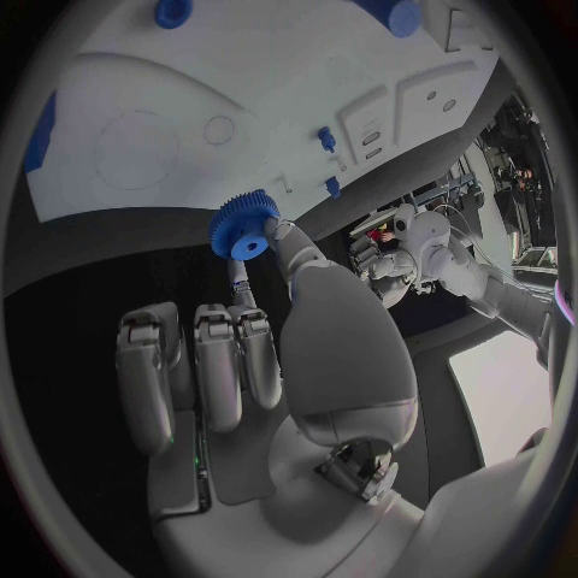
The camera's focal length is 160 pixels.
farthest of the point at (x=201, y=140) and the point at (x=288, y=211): the point at (x=288, y=211)
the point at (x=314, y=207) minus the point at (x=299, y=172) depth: 15.1 centimeters
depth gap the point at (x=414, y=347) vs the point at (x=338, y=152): 205.5 centimeters
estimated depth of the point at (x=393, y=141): 16.2 centimeters
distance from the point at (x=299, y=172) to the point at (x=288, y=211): 10.5 centimeters
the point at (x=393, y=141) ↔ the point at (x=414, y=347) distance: 312.3 centimeters
